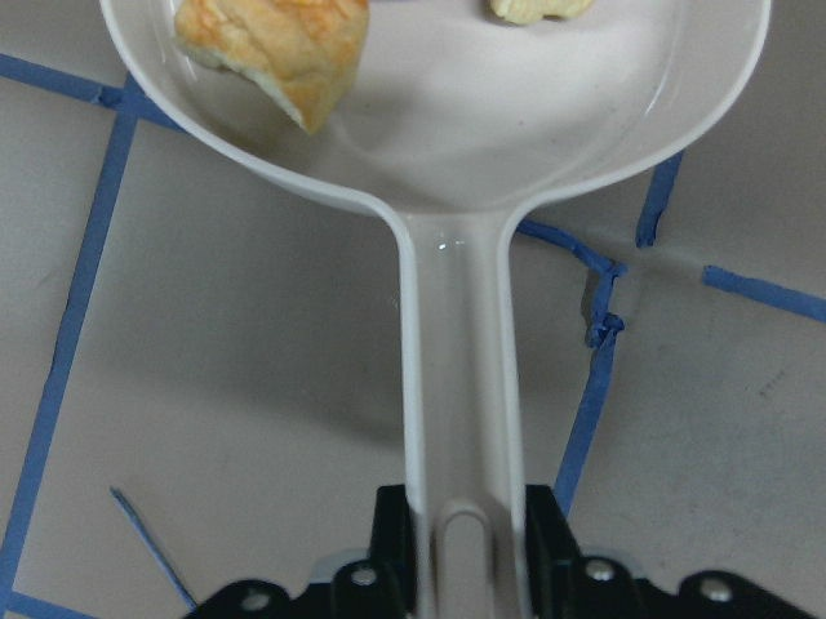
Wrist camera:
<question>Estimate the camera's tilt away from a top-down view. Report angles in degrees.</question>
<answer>2</answer>
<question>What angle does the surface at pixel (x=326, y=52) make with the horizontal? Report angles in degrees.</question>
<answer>34</answer>
